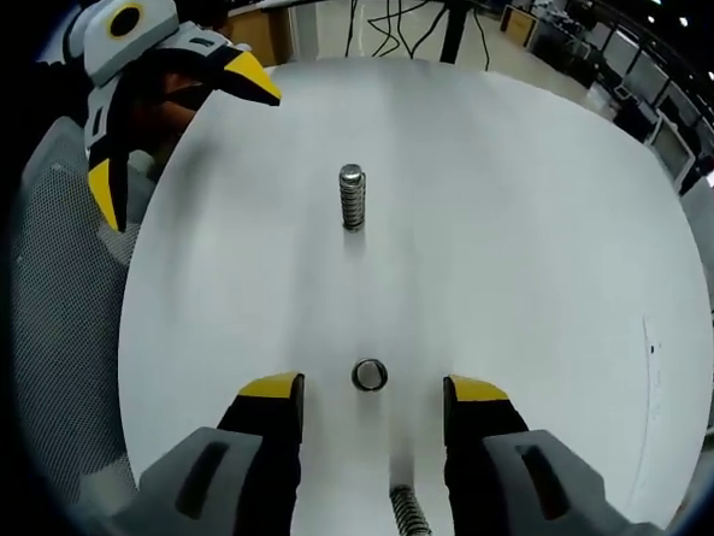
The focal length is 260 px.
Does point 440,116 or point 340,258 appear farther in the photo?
point 440,116

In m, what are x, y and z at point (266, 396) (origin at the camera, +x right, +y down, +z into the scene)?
(-0.036, 0.051, 0.088)

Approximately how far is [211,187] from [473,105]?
324 mm

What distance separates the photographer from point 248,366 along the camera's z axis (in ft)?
0.501

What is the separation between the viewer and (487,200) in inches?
7.82

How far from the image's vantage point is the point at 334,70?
0.289 meters

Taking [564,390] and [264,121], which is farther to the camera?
[264,121]

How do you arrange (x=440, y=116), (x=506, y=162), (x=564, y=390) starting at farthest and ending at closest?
(x=440, y=116), (x=506, y=162), (x=564, y=390)

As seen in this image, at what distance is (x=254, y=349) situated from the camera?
15.7cm

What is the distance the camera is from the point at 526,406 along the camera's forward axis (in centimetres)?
13.6

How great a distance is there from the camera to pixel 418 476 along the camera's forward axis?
0.123 meters

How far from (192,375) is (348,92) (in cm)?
33.6

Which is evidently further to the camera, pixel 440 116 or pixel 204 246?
pixel 440 116

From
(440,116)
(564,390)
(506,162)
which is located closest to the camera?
(564,390)

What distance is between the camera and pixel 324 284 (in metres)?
0.173

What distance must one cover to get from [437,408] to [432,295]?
3.06 inches

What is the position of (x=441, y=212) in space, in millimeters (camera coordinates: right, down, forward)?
(67, -45, 194)

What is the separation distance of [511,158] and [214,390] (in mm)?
346

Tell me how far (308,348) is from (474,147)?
0.244 meters

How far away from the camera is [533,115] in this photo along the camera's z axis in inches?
10.35

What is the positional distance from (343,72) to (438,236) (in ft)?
0.937

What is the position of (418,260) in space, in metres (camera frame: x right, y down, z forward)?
(0.044, -0.005, 0.179)

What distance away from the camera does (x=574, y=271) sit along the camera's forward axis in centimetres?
17.3
